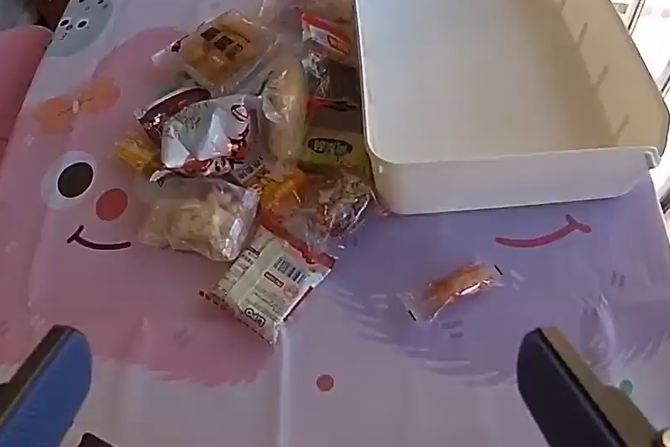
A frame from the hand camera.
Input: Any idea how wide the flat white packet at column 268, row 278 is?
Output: 5.8cm.
